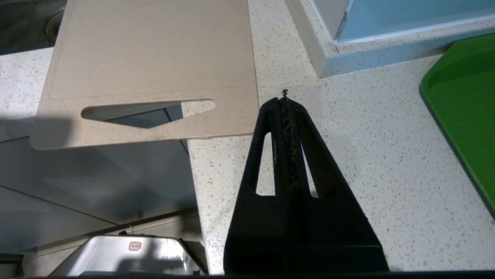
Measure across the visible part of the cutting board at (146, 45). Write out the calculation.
True span ≈ 25.1 cm
Opposite edges: (53, 53), (250, 38)
Span in the image = √((250 - 53)² + (53 - 38)²) = 198 px
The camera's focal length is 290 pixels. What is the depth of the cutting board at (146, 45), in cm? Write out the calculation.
Distance from the camera = focal length · true span / span in the image = 290 · 25.1 / 198 = 36.8 cm
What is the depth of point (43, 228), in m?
0.733
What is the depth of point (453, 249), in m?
0.277
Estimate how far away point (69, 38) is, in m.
0.375
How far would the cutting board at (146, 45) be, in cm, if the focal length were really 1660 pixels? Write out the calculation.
Distance from the camera = focal length · true span / span in the image = 1660 · 25.1 / 198 = 210.4 cm
